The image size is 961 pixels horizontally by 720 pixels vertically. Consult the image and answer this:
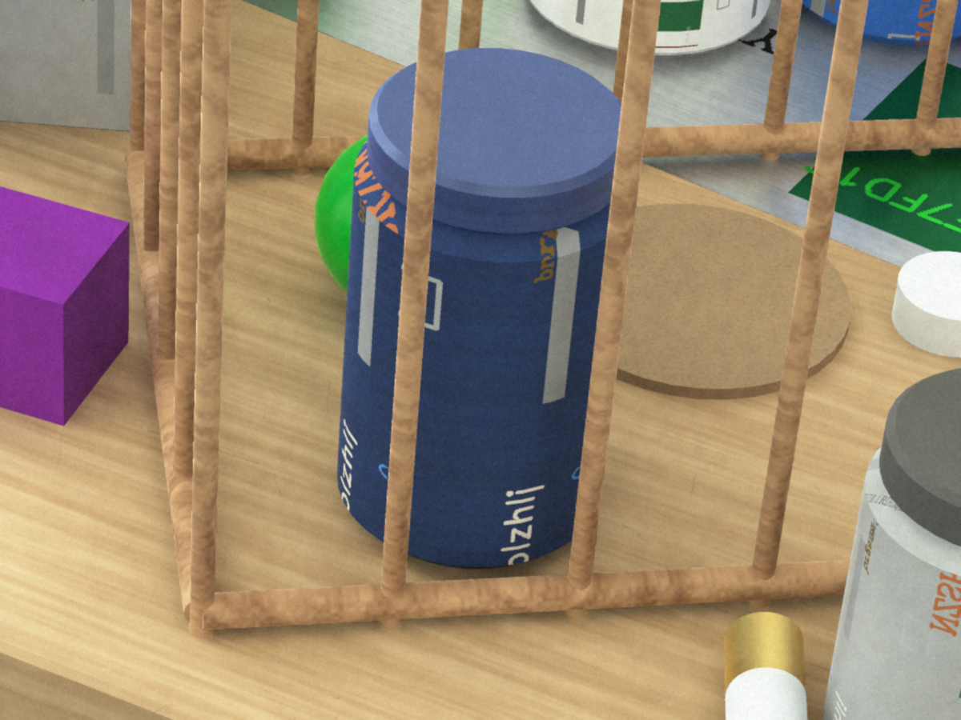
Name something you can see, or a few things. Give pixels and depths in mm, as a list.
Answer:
- battery (765, 669): 881 mm
- coaster (717, 304): 1032 mm

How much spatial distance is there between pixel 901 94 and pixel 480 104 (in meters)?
0.29

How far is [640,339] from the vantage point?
1016 mm

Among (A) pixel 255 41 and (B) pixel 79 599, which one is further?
(A) pixel 255 41

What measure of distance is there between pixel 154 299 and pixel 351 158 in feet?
0.23

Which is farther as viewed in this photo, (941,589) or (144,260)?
(144,260)

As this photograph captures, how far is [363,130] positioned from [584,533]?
9.44 inches

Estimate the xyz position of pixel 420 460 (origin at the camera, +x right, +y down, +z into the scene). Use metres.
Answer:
(-0.016, 0.027, 0.908)

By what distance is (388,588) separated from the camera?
906mm

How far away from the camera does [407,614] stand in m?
0.91

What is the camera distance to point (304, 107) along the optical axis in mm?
1062

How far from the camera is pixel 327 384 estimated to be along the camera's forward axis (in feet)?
3.27

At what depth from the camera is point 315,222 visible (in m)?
1.01

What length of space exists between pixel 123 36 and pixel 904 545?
356 mm

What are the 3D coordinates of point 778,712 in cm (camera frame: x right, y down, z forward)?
(7.6, 9.0, 86.8)

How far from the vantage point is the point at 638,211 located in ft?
3.50

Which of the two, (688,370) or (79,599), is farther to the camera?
(688,370)

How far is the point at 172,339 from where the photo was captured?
97.6 centimetres
